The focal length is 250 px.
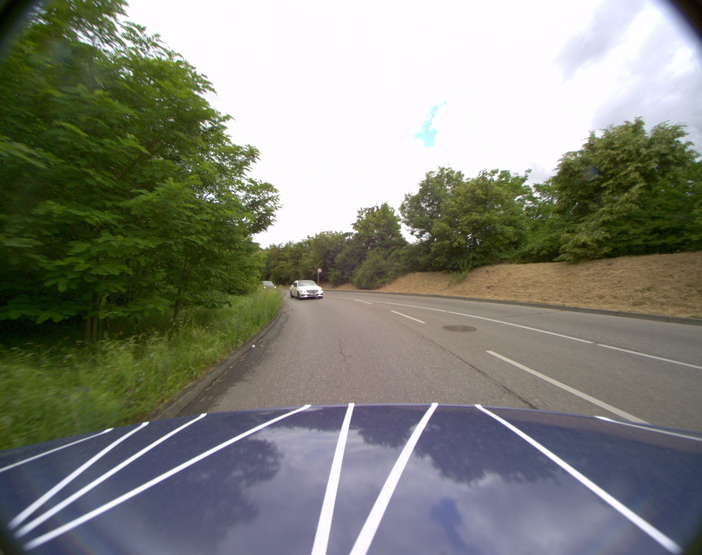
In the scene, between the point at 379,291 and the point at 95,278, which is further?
the point at 379,291

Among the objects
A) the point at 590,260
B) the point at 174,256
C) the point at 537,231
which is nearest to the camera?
the point at 174,256

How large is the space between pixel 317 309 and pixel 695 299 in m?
13.6

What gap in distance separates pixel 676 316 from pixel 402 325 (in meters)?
7.36

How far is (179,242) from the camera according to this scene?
4.27 metres

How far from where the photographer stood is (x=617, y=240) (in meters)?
11.2

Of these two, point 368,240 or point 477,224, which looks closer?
point 477,224

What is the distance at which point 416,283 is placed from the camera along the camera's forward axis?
20.7 meters

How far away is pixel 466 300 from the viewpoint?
13033 millimetres

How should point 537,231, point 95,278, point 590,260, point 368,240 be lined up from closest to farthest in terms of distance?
point 95,278 < point 590,260 < point 537,231 < point 368,240

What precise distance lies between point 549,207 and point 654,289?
12.0 m

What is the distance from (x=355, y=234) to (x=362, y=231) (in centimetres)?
536

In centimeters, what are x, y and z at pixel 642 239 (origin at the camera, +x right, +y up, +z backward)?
(1215, 170, -1034)

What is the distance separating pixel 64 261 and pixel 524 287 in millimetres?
15849

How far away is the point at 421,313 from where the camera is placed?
32.6 ft

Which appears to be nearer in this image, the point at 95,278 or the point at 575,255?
the point at 95,278

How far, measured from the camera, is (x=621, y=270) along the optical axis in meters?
10.1

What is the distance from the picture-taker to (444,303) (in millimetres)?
13000

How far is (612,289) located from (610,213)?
4646mm

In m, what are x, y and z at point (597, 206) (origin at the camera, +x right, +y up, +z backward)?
(12.52, 3.73, -12.58)

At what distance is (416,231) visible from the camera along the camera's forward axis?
24.2 m

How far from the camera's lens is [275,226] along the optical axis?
727 centimetres

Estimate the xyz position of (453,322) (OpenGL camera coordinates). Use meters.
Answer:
(3.32, -1.38, -8.08)
